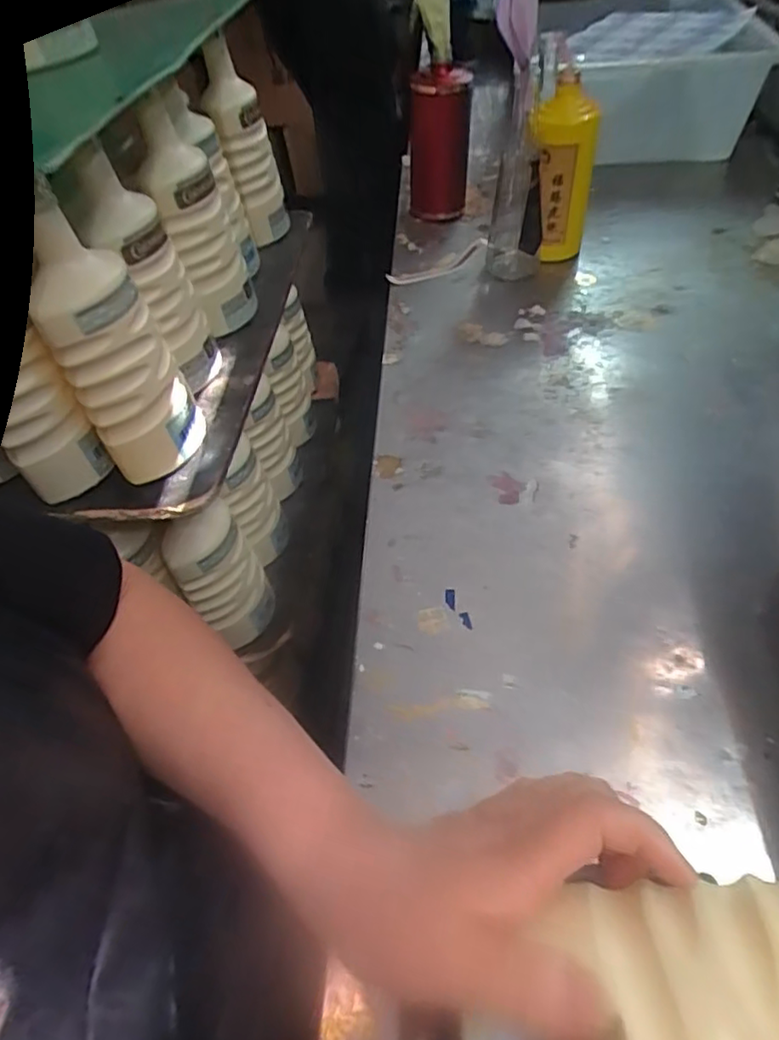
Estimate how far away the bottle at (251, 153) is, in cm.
72.3
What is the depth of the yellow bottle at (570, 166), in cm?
71.3
